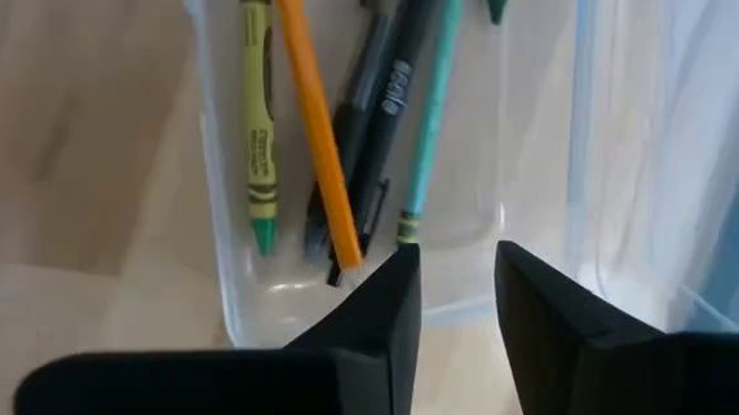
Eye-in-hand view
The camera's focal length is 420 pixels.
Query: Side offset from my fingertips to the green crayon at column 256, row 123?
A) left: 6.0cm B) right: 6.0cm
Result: A)
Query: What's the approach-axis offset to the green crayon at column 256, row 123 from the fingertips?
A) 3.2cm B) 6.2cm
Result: A)
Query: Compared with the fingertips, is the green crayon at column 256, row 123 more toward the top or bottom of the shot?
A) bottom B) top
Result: B)
